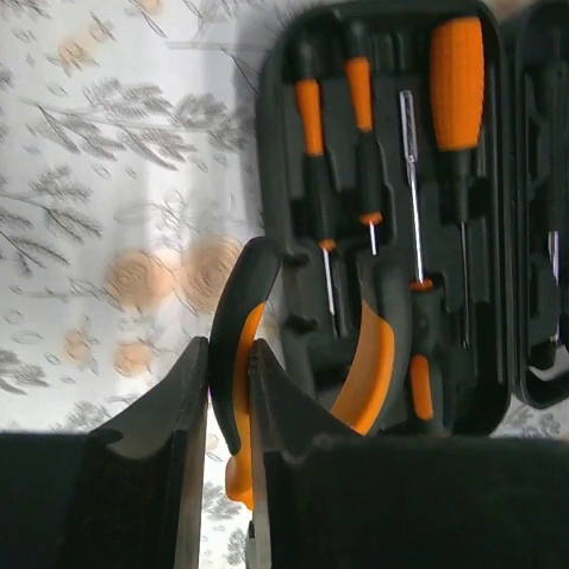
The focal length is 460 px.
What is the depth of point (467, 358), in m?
0.29
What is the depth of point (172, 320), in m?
0.23
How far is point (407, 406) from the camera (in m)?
0.27
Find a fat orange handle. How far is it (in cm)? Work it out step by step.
Pixel: (457, 68)
Opposite edges: (431, 83), (483, 83)
Size in pixels = 483 − 431 = 52 px
Real size ≈ 2.6 cm
Distance from the camera = focal length × real size ÷ size in pixels = 460 × 2.6 ÷ 52 = 23.0 cm
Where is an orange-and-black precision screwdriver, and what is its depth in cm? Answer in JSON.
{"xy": [370, 183], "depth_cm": 23.0}
